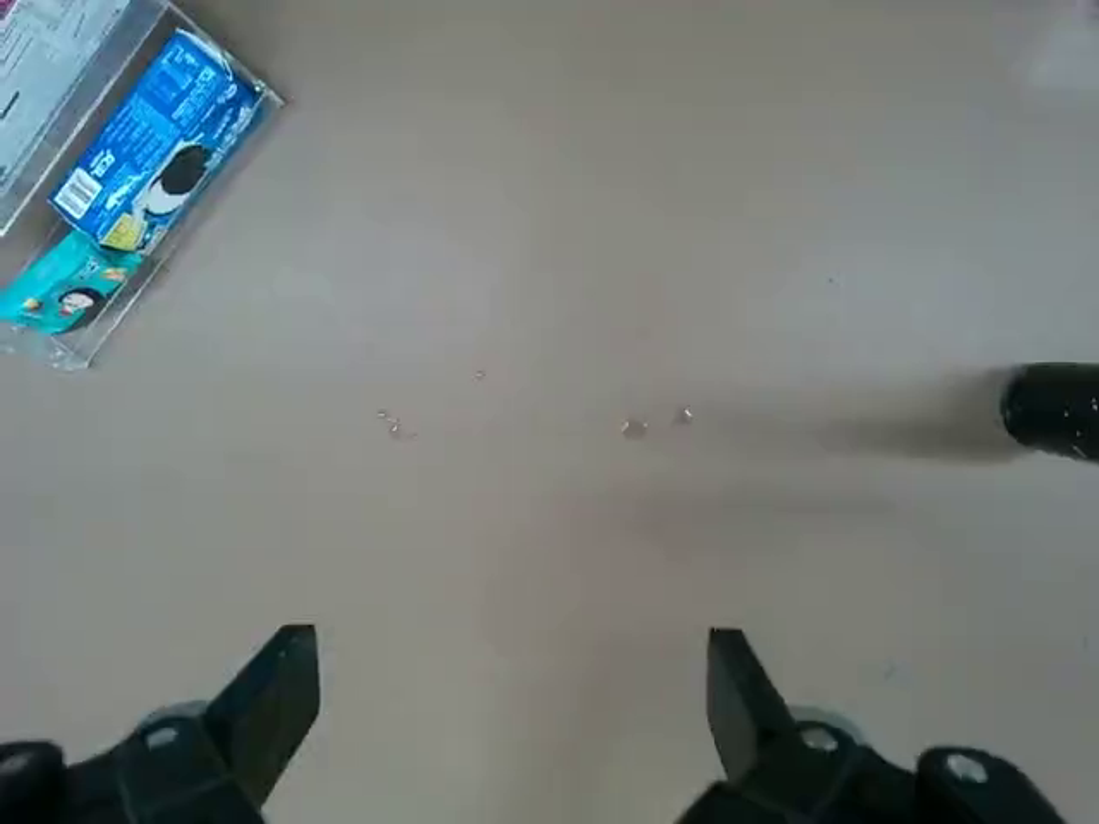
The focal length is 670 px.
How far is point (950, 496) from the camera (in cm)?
65.3
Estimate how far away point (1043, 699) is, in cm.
68.1
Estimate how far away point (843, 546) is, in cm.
65.7
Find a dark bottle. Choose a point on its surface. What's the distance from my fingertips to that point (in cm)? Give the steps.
Where the fingertips would meet: at (517, 637), depth ≈ 15.6 cm
Dark bottle: at (1051, 399), depth ≈ 58.2 cm
Forward = object depth - fingertip depth = 58.2 - 15.6 = 42.6 cm
Right of the fingertips ≈ 44.9 cm
Down from the fingertips ≈ -7.0 cm
Total distance = √(forward² + right² + down²) = √(42.6² + 44.9² + (-7.0)²) = 62.3 cm
